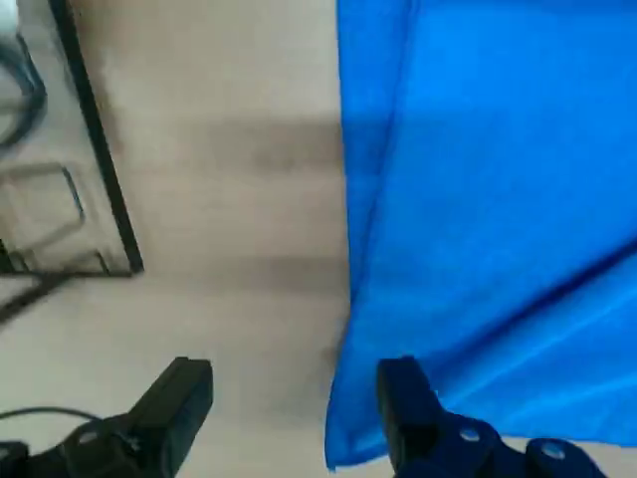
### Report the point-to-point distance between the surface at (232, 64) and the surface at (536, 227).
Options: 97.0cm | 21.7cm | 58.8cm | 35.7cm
21.7cm

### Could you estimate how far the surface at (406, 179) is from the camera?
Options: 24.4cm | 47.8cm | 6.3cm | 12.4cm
24.4cm

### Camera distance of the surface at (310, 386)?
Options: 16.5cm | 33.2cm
33.2cm

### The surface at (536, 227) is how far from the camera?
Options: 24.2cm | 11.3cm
24.2cm

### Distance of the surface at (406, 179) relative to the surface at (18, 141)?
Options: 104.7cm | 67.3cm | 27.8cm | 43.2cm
27.8cm

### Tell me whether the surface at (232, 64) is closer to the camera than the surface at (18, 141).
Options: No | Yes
Yes

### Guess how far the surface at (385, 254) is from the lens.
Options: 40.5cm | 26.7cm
26.7cm

